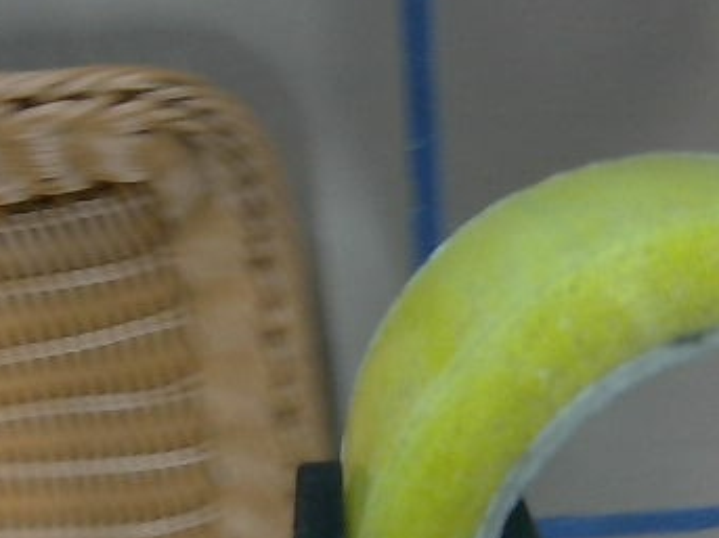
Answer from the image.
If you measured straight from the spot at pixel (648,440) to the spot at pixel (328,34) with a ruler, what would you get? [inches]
About 7.1 inches.

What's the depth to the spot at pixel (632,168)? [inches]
Estimated at 5.7 inches.

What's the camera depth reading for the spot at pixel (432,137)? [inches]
Approximately 12.6 inches.

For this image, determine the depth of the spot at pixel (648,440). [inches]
Around 13.7 inches.

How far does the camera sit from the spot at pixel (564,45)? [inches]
Close to 12.6 inches.

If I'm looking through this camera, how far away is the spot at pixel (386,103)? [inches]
I'd say 12.4 inches.

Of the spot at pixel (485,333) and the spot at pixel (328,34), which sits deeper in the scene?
The spot at pixel (328,34) lies farther out.

